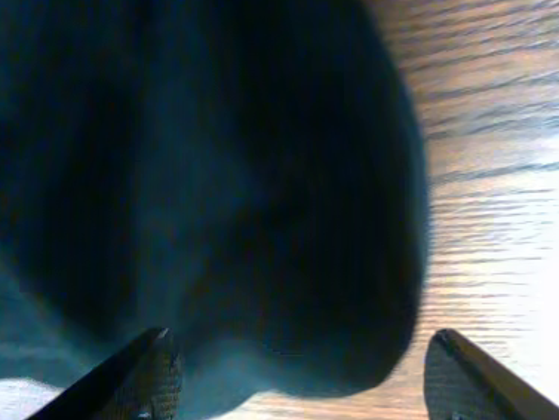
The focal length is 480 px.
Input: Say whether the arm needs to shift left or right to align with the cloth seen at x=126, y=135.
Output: Should be left.
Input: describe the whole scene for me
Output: A dark blue-green piece of fabric fills most of the view, lying over a brown wood-grain surface. Two black gripper fingers show at the bottom edge, and bright light reflects off the wood on the right. The image is fairly blurry.
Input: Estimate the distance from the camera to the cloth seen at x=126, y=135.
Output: The camera is 11.2 centimeters from the cloth seen at x=126, y=135.
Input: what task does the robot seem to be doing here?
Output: It looks like it's handling a cloth on a table, maybe to fold or move it.
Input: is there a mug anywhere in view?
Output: No, there's no mug in view.
